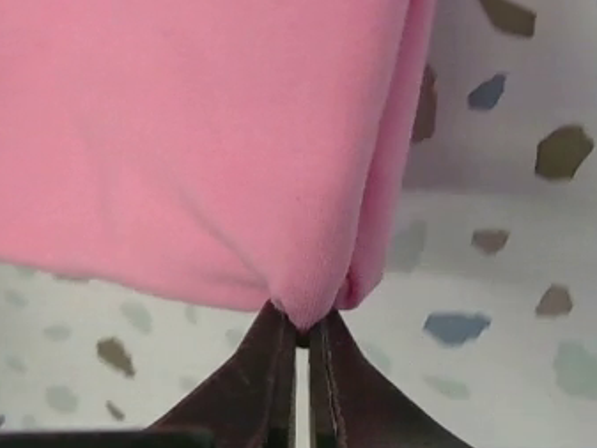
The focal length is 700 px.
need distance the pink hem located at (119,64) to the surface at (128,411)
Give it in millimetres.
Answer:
146
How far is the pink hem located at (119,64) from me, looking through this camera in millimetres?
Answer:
211
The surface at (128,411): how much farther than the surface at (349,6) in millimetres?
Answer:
115
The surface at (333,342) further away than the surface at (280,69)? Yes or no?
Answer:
No.
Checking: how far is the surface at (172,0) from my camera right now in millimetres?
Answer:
197
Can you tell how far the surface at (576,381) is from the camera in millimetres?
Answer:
194
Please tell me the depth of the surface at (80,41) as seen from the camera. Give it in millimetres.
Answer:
216
